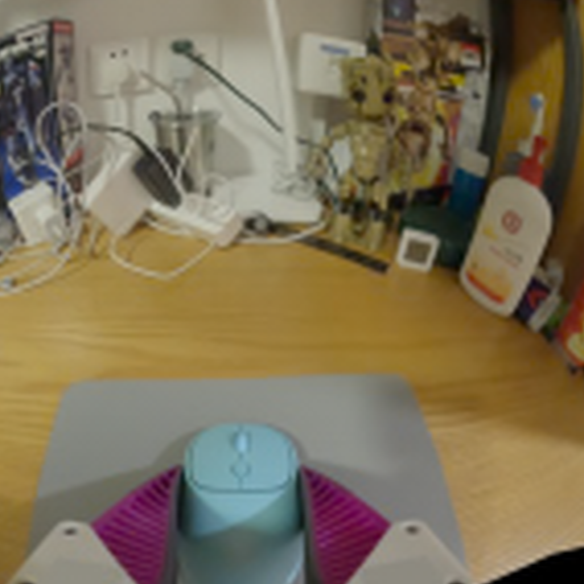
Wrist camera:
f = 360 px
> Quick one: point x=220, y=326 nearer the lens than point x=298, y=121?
yes
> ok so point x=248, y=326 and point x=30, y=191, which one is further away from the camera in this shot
point x=30, y=191
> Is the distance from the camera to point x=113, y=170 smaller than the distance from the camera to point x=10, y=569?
no
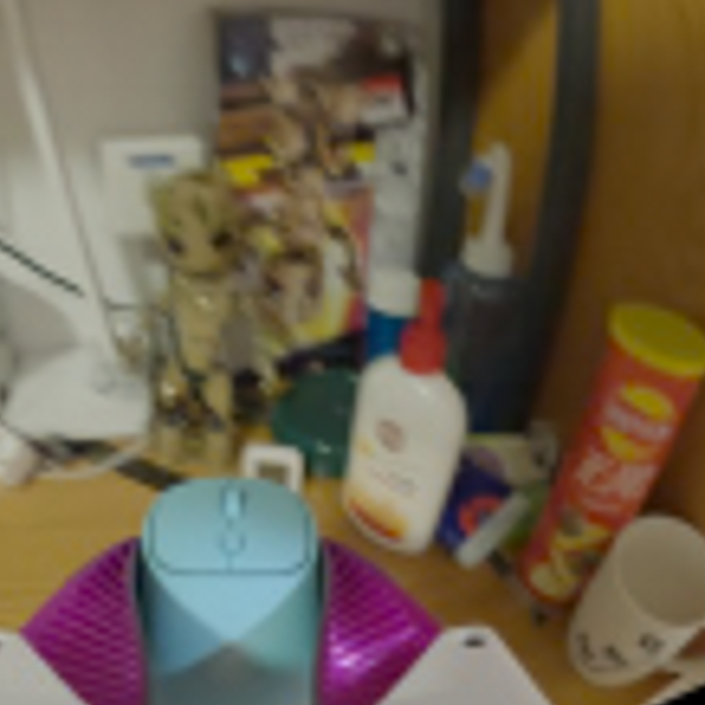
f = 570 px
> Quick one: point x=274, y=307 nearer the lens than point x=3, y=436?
no
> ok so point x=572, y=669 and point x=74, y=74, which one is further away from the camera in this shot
point x=74, y=74
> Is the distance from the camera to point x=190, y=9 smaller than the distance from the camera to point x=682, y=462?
no
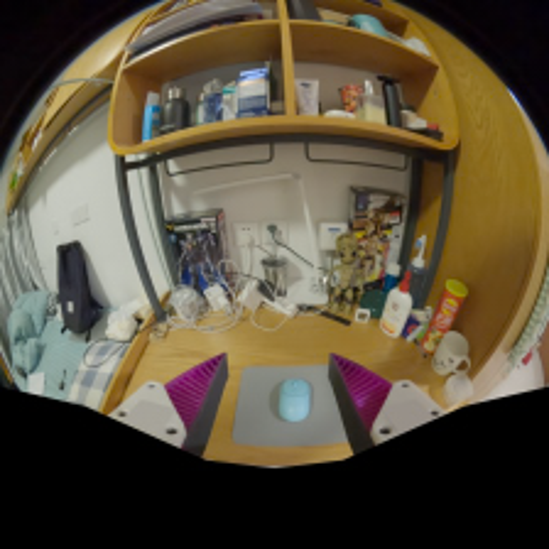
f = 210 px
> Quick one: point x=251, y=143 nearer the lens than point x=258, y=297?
yes
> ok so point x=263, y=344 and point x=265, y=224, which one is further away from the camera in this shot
point x=265, y=224
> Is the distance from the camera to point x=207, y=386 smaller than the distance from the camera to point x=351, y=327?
yes
